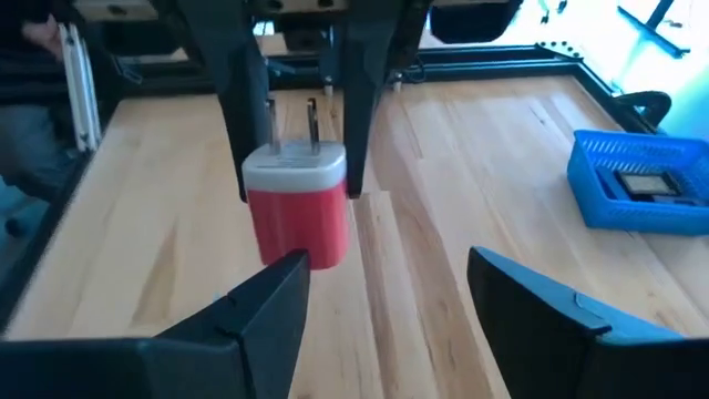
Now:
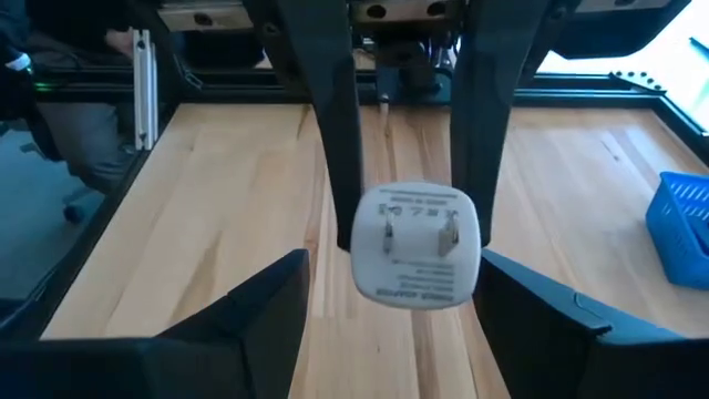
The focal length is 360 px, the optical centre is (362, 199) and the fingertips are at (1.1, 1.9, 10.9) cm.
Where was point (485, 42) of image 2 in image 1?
[356, 31]
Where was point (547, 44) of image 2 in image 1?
[415, 32]
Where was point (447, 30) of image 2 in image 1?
[339, 19]
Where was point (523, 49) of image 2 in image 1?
[386, 37]
